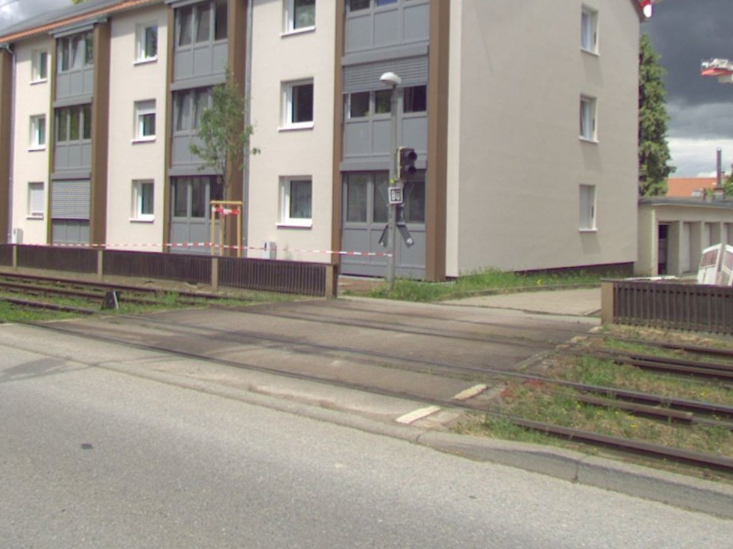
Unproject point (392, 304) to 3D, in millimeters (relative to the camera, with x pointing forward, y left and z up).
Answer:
(13542, -401, -469)

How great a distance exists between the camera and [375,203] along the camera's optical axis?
19.8 metres

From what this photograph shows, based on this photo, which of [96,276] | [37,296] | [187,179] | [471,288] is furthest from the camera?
[187,179]

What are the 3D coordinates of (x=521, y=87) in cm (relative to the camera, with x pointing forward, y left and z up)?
(2084, -399, 472)

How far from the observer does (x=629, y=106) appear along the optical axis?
26813mm

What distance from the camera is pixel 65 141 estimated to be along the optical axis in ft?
95.0

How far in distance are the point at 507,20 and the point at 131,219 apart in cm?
1398

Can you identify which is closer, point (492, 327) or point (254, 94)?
point (492, 327)

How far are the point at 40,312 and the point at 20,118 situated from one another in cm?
2152

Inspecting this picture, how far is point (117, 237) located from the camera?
88.7 ft

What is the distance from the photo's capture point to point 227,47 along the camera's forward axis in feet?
75.0

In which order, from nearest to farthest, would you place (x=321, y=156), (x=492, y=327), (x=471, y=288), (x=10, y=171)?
(x=492, y=327) < (x=471, y=288) < (x=321, y=156) < (x=10, y=171)

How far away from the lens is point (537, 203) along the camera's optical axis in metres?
21.9

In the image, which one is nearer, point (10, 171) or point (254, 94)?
point (254, 94)

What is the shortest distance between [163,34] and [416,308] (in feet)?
54.3

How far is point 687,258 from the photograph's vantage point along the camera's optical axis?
34217 mm

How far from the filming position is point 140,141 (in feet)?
85.2

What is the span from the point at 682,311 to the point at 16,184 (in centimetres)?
2791

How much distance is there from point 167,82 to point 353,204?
8033 millimetres

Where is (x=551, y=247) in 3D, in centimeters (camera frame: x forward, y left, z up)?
(2264, -505, 76)

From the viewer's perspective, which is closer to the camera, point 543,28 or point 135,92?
point 543,28

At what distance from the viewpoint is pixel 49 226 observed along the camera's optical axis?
28815 millimetres

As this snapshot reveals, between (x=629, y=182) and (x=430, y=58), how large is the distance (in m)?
11.3
